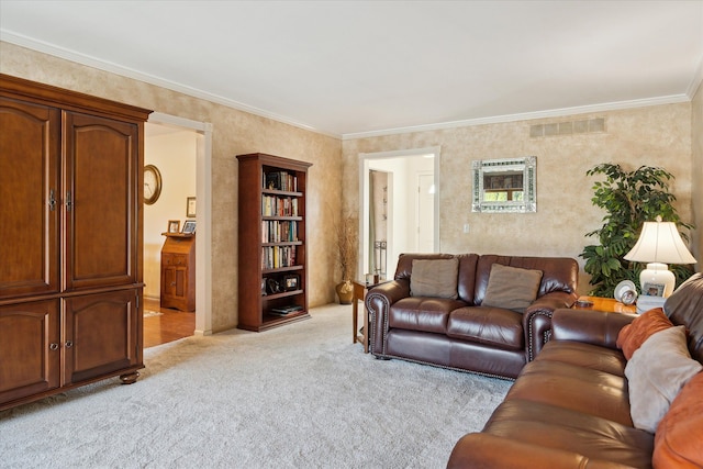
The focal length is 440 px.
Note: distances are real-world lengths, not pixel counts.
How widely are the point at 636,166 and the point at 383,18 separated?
140 inches

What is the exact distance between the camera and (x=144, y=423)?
2.59 metres

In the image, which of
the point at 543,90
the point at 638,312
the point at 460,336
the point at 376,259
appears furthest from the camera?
the point at 376,259

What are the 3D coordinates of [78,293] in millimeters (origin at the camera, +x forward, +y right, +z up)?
(2902, -1785, -388)

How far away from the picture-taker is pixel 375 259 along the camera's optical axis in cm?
798

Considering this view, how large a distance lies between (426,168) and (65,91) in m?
6.36

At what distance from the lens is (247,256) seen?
496cm

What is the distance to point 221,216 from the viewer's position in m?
4.85

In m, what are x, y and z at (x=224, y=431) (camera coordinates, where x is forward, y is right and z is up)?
(2.50, -0.71, -1.11)

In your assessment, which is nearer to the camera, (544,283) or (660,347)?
(660,347)

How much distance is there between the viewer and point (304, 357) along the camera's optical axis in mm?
3885

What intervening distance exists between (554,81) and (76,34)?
158 inches

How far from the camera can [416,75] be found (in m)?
4.01

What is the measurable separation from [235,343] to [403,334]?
1706mm

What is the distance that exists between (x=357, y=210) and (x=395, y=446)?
4.56 meters

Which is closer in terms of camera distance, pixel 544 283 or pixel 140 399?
pixel 140 399

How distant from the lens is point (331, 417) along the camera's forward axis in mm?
2670

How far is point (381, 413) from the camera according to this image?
108 inches

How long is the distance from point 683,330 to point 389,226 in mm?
6158

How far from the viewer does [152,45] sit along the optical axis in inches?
132

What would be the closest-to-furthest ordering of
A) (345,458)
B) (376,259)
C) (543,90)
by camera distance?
(345,458)
(543,90)
(376,259)

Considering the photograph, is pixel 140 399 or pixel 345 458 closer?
pixel 345 458

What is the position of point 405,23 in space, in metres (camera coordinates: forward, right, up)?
(2.98, 0.37, 1.42)
